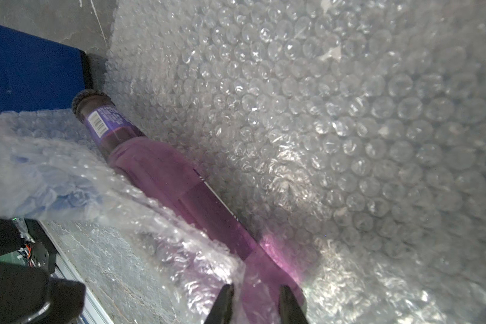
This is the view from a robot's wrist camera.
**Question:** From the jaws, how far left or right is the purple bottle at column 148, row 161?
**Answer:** 7.2 cm to the left.

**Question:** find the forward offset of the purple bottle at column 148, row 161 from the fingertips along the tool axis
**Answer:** 5.7 cm.

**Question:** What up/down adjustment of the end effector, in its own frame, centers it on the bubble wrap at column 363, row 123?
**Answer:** 6.5 cm up.

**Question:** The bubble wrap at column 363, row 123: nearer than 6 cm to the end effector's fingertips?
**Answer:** No.

